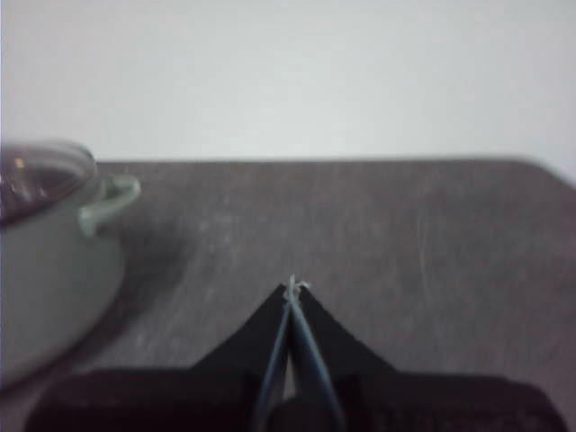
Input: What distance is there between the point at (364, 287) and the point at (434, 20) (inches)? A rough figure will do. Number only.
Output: 19
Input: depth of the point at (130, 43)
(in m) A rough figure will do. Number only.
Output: 0.69
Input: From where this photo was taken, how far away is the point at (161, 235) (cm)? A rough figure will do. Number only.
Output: 52
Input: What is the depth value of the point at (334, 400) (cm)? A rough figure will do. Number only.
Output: 7
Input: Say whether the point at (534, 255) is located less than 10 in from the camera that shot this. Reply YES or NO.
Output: NO
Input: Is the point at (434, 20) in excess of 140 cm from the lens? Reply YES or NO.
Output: NO
